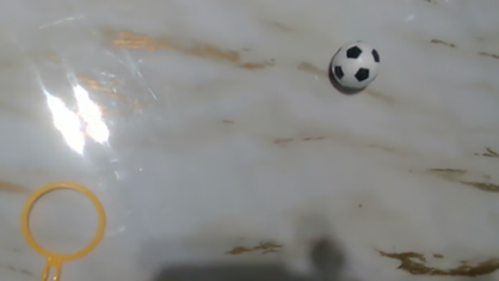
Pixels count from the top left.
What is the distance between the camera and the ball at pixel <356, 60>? The z-distance from the camera to the ball at pixel <356, 60> is 40.4 centimeters.
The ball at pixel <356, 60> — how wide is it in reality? In reality, the ball at pixel <356, 60> is 3.5 centimeters wide.
